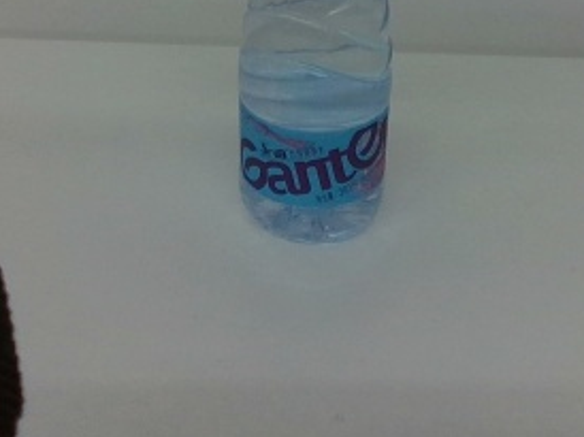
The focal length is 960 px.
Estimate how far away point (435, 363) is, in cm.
37.8
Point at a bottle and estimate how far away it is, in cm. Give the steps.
Pixel: (318, 39)
Opposite edges: (241, 45), (391, 45)
Span in pixels = 391 - 241 = 150 px
True span ~ 6.3 cm
Depth = focal length * true span / span in pixels = 960 * 6.3 / 150 = 40.3 cm
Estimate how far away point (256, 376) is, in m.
0.37
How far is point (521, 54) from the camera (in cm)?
68.4
